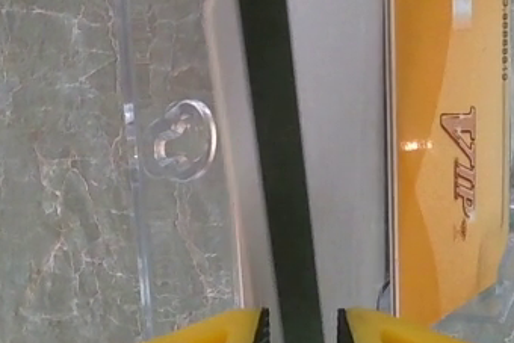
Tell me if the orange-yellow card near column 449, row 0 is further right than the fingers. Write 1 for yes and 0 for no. 1
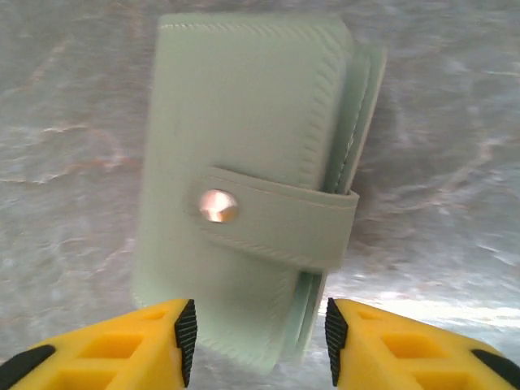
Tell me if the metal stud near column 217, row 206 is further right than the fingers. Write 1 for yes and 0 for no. 0
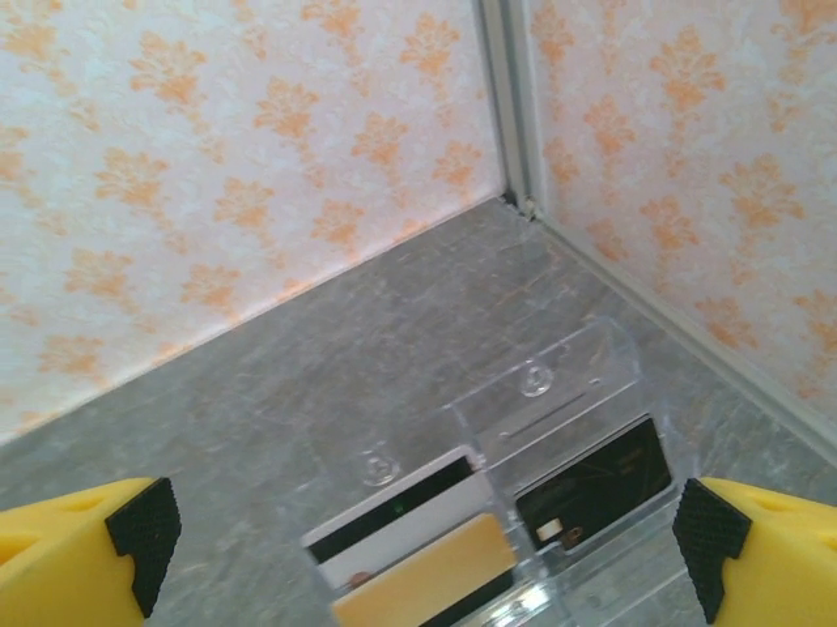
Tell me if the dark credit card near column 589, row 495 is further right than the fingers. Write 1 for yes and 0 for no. 1
